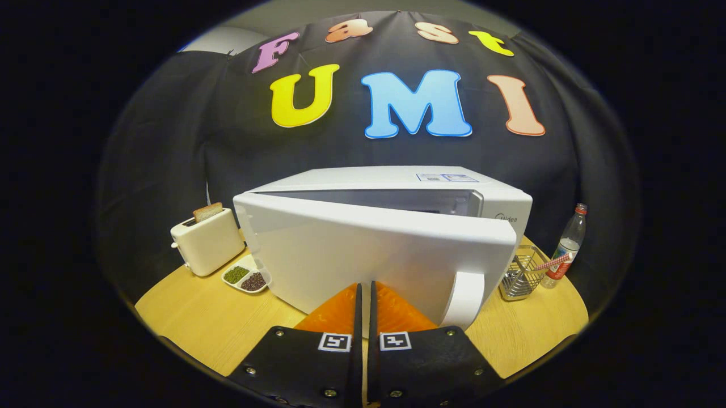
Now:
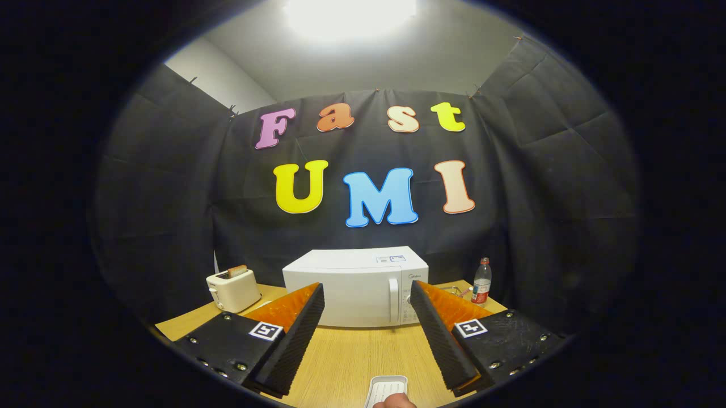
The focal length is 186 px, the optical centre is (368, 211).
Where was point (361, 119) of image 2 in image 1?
[382, 31]
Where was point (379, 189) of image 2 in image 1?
[413, 90]
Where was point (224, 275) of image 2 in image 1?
[191, 222]
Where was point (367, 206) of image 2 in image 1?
[396, 110]
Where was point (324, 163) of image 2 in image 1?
[334, 66]
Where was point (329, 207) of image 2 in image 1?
[341, 116]
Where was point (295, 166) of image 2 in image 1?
[296, 76]
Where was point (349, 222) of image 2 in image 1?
[370, 131]
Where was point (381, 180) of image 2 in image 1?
[415, 81]
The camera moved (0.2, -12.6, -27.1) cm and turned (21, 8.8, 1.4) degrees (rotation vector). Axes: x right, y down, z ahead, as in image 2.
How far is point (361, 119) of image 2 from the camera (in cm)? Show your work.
Same point in image 1: (382, 31)
Lens distortion: too large to triangulate
Depth ≈ 93.9 cm
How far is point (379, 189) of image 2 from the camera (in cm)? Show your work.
Same point in image 1: (413, 90)
Lens distortion: too large to triangulate
Depth ≈ 87.9 cm
